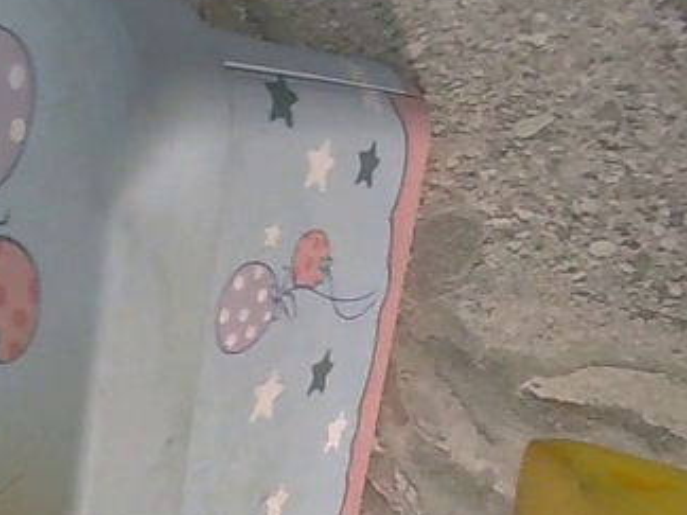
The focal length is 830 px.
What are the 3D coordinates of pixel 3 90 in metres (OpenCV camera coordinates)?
(-0.033, -0.016, 0.075)

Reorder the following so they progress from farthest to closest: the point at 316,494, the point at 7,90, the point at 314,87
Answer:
1. the point at 316,494
2. the point at 314,87
3. the point at 7,90

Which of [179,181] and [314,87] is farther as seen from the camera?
[314,87]

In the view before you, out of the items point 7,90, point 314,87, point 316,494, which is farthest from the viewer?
point 316,494

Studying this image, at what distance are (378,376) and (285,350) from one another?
0.03 meters

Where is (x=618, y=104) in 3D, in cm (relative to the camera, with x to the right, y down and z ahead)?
(3.9, -2.2, 12.3)

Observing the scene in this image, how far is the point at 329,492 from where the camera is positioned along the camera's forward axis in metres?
0.13

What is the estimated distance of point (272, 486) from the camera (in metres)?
0.11

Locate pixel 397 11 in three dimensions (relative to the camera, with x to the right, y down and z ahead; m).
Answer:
(0.009, -0.041, 0.137)

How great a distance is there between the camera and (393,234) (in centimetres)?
12.7

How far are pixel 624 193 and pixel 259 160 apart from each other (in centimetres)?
6.0

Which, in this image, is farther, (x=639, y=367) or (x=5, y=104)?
(x=639, y=367)

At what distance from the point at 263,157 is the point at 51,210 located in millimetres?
26

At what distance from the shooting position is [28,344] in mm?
78

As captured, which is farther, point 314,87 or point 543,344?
point 543,344

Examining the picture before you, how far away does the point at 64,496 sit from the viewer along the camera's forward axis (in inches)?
3.05

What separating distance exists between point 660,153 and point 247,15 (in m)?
0.07

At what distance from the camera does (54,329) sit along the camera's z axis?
76 millimetres

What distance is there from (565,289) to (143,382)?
0.238 feet

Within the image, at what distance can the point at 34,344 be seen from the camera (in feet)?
0.25

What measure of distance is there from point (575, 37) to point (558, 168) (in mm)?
19

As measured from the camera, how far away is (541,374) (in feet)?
0.44

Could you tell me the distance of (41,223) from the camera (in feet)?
0.24
